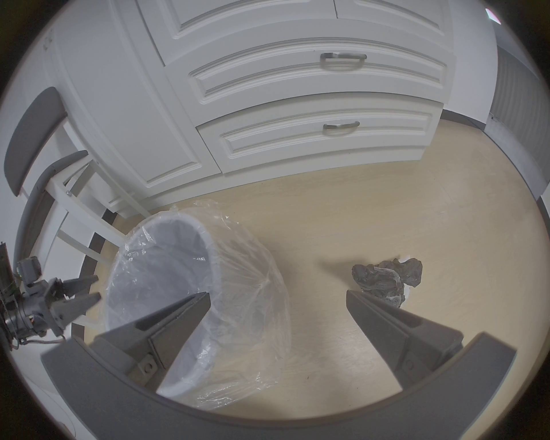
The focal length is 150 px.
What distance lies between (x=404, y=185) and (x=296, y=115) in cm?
41.9

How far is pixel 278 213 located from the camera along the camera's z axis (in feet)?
1.475

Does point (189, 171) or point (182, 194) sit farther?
point (182, 194)

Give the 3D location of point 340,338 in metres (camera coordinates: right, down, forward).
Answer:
(0.135, 0.243, 0.239)

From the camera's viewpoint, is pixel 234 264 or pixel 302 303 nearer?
pixel 234 264

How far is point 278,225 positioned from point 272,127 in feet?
0.918

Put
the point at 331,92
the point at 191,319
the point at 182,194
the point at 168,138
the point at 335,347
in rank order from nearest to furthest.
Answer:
1. the point at 191,319
2. the point at 335,347
3. the point at 331,92
4. the point at 168,138
5. the point at 182,194

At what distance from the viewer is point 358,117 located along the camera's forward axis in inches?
13.13

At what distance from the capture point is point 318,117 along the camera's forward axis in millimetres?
344

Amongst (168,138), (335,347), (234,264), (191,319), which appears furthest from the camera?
(168,138)

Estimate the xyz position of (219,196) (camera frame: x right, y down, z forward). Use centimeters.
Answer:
(-21.6, -9.5, 55.9)

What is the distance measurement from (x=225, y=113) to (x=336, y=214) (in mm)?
403

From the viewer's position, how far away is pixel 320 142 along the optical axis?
40.8 centimetres

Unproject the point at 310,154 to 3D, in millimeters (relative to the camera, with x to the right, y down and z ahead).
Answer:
(116, -211, 445)

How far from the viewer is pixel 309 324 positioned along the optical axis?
27.2cm

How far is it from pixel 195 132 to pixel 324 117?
362 millimetres

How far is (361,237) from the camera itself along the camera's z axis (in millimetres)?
349

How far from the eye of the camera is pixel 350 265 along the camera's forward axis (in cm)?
31.8

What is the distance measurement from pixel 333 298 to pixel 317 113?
0.458 meters

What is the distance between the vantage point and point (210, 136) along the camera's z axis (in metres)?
0.374

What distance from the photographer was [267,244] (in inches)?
15.82

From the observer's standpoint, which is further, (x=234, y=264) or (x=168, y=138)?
(x=168, y=138)

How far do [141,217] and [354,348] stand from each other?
99.3 cm
